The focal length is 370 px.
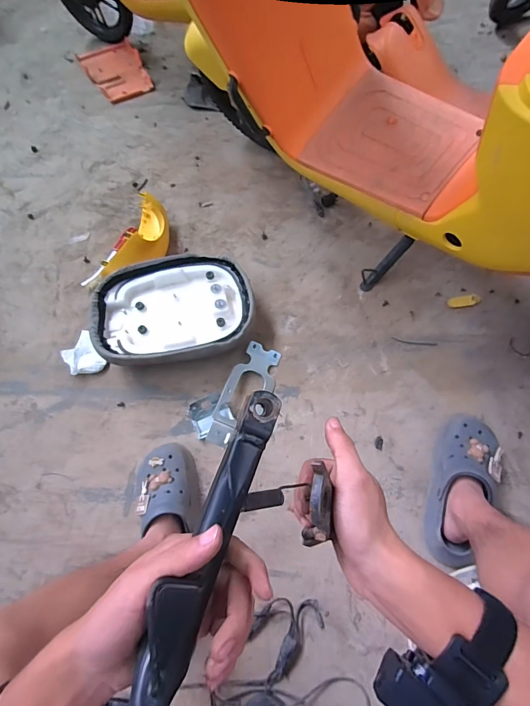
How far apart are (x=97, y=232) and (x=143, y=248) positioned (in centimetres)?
27.0

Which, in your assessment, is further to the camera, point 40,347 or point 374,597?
point 40,347

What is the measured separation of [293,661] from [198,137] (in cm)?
143.4

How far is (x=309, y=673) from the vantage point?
1.983 ft

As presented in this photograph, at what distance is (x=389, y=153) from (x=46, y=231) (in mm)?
970

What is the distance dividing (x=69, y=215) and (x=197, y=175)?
41.2 cm

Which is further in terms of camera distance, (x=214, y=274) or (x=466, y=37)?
(x=466, y=37)

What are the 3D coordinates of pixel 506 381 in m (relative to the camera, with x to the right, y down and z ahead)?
(0.528, 0.062, 0.806)

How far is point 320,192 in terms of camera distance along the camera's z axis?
110.9 centimetres

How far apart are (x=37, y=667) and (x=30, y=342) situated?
85.2 cm

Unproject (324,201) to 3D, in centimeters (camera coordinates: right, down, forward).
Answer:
(17.5, -44.7, 108.9)

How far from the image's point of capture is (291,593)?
2.149 ft

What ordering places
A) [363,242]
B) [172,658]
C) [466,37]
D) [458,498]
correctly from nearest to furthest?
[172,658] → [458,498] → [363,242] → [466,37]

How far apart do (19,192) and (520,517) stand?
157.6 centimetres

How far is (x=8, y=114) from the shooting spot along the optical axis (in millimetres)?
1358

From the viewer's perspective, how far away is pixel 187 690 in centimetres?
59.2

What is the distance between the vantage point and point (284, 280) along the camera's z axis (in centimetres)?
97.3

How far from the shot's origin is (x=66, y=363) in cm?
86.2

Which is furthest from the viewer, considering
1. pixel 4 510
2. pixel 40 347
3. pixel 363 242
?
pixel 363 242

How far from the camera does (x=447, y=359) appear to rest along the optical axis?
84.3 cm

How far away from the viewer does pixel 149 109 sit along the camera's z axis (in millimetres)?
1356

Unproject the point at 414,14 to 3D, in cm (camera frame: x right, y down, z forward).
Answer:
(45.1, -102.2, 111.2)

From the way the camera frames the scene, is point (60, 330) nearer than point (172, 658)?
No
